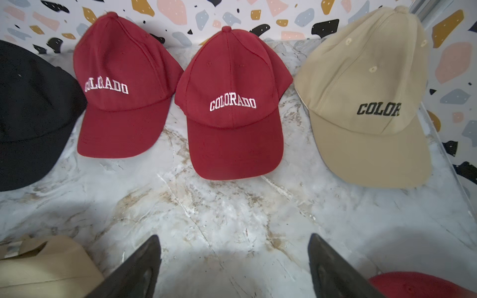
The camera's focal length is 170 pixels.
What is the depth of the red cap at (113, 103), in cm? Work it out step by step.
Physical size ~ 22.2 cm
Endpoints: (95, 157), (140, 28)
Size in the image = sqrt((140 - 95)**2 + (157 - 28)**2) = 137 px
Depth = focal length * physical size / size in the image = 170 * 22.2 / 137 = 27.5 cm
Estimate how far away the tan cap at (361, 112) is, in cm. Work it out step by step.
Physical size ~ 22.9 cm
Endpoints: (360, 18), (363, 185)
Size in the image = sqrt((363 - 360)**2 + (185 - 18)**2) = 167 px
Depth = focal length * physical size / size in the image = 170 * 22.9 / 167 = 23.3 cm
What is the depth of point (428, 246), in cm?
21.9
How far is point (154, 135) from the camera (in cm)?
29.6
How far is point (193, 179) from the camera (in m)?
0.27
